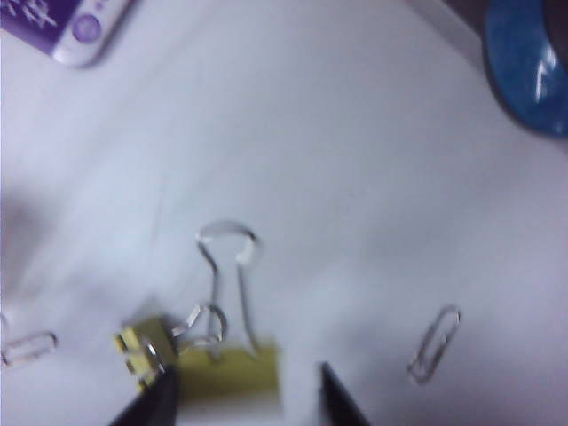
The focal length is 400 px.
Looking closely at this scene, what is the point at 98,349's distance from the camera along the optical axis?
14.7cm

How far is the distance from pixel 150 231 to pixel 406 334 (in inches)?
3.82

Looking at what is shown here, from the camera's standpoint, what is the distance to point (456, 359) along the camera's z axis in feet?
0.45

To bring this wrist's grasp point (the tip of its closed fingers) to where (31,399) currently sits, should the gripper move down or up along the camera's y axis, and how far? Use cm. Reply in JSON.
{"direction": "down", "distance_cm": 3.3}

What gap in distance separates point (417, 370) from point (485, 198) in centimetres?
6.3

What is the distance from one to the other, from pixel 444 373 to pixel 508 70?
9.8cm

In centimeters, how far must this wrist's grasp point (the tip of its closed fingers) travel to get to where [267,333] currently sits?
4.7

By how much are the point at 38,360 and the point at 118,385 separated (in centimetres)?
3.2

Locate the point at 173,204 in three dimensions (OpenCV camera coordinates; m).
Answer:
(-0.042, -0.003, 0.145)

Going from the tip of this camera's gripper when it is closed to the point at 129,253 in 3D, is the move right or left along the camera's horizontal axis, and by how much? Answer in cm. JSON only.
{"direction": "left", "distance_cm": 4.9}

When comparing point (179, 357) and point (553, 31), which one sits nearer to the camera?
point (553, 31)

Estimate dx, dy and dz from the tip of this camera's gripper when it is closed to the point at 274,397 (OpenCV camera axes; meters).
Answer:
(0.004, 0.028, 0.047)

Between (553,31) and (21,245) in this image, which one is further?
(21,245)

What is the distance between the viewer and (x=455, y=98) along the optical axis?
14.0cm

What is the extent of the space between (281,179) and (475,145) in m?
0.07

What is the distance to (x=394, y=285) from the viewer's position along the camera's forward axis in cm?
14.0

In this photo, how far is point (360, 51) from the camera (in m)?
0.14

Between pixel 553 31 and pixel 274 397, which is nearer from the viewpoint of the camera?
pixel 553 31

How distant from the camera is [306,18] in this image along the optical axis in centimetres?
14.4

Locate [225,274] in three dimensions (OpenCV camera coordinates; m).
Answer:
(-0.023, 0.022, 0.144)

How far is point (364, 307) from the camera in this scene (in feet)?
0.46

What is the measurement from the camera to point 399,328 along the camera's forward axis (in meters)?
0.14

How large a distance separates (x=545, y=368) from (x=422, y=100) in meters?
0.10

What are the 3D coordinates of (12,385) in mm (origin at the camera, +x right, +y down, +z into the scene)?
(-103, 65, 150)

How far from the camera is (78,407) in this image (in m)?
0.15
